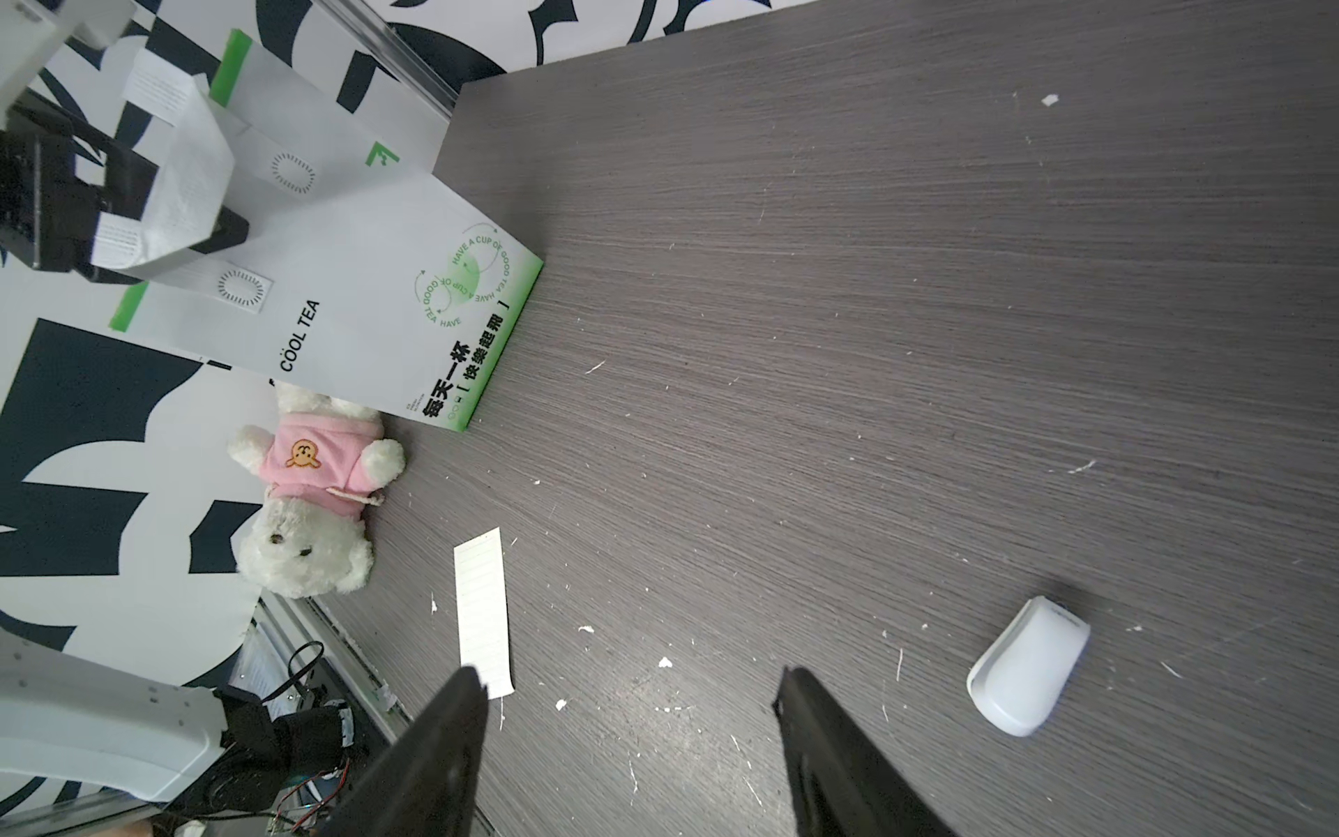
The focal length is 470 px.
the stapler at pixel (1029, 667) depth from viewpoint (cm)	20.9
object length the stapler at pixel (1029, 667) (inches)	2.4
